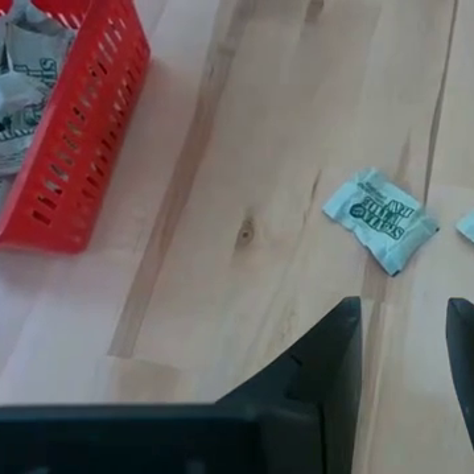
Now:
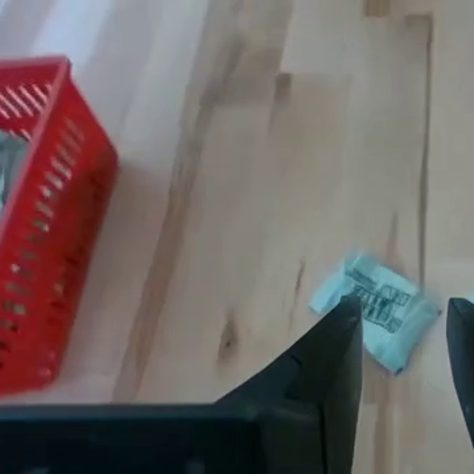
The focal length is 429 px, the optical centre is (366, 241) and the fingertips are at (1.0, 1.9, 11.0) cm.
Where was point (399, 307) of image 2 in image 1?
[403, 219]
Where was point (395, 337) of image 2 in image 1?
[397, 243]
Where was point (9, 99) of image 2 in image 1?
out of view
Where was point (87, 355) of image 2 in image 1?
[115, 231]
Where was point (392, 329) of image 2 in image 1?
[395, 236]
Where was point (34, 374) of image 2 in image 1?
[69, 238]
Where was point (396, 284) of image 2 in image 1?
[403, 200]
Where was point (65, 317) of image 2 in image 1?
[97, 193]
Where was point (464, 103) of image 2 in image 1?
out of view
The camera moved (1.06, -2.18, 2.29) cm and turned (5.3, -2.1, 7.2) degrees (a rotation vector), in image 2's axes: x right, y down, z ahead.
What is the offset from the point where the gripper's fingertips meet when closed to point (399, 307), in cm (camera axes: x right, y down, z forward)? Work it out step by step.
Match in image 1: (403, 219)
Lens distortion: small
Without the rotation = (403, 219) rotated by (-5.3, 2.1, -7.2) degrees = (418, 253)
Disparity in y = 253 − 307 = -54 px
Pixels from centre = 253 − 241 = 12 px
Depth = (focal length × move down − pixels from centre × move ahead) ÷ disparity = (429 × (-2.18) − 12 × 2.29) ÷ (-54) = (-935.22 − 27.48) ÷ (-54) = -962.7 ÷ (-54) = 17.8 cm
Right of the camera = (x − centre x) × depth ÷ focal length = (399 − 366) × 17.8 ÷ 429 = 1.4 cm
Down from the camera = (y − centre y) × depth ÷ focal length = (307 − 241) × 17.8 ÷ 429 = 2.7 cm
From the fingertips = (right, down, depth) − fingertips = (1.4, 2.7, 17.8) − (1.0, 1.9, 11.0) = (0.4, 0.8, 6.8) cm
If I closed now, would that point be between the fingertips? no
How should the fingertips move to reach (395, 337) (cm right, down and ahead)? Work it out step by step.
Match in image 1: (397, 243)
Lens distortion: small
Without the rotation = (397, 243) rotated by (-5.3, 2.1, -7.2) degrees = (416, 278)
Disparity in y = 278 − 337 = -59 px
Pixels from centre = 278 − 241 = 37 px
Depth = (focal length × move down − pixels from centre × move ahead) ÷ disparity = (429 × (-2.18) − 37 × 2.29) ÷ (-59) = (-935.22 − 84.73) ÷ (-59) = -1019.95 ÷ (-59) = 17.3 cm
Right of the camera = (x − centre x) × depth ÷ focal length = (395 − 366) × 17.3 ÷ 429 = 1.2 cm
Down from the camera = (y − centre y) × depth ÷ focal length = (337 − 241) × 17.3 ÷ 429 = 3.9 cm
From the fingertips = (right, down, depth) − fingertips = (1.2, 3.9, 17.3) − (1.0, 1.9, 11.0) = (0.2, 2.0, 6.3) cm
If I closed now, would that point be between the fingertips? no
